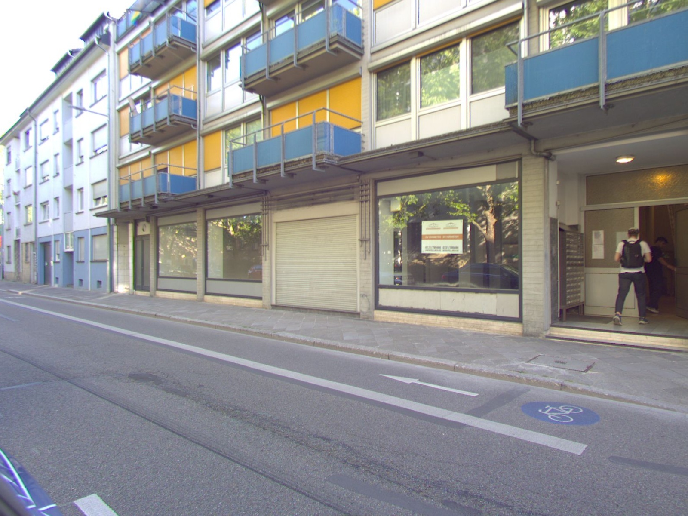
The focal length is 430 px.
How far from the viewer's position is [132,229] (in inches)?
788

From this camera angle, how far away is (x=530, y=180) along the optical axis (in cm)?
785

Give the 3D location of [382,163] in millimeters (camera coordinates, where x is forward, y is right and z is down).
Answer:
(9564, 855, -2056)

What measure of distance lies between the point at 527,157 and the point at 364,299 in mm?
4810

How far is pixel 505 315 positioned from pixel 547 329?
0.80 m

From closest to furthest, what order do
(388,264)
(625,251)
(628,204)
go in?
(625,251), (628,204), (388,264)

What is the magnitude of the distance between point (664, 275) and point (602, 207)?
2159 mm

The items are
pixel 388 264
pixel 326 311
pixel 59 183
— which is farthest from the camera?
pixel 59 183

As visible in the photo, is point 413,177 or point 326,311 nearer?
point 413,177

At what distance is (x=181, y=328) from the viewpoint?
10689 millimetres

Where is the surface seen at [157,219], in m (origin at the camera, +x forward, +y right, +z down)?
(18.64, -8.03, -1.61)

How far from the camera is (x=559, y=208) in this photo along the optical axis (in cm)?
820

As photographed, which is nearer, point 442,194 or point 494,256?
point 442,194

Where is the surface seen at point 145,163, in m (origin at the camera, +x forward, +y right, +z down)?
(19.42, -8.91, -4.14)

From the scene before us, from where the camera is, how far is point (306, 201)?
1212cm

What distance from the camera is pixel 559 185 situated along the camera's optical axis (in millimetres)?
8241

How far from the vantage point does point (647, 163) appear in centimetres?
856

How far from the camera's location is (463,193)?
9.62m

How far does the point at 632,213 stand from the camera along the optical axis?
349 inches

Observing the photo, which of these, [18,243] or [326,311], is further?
[18,243]

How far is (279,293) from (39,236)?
27.3 m

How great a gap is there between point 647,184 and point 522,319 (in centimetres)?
391

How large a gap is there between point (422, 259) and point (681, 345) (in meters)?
13.0
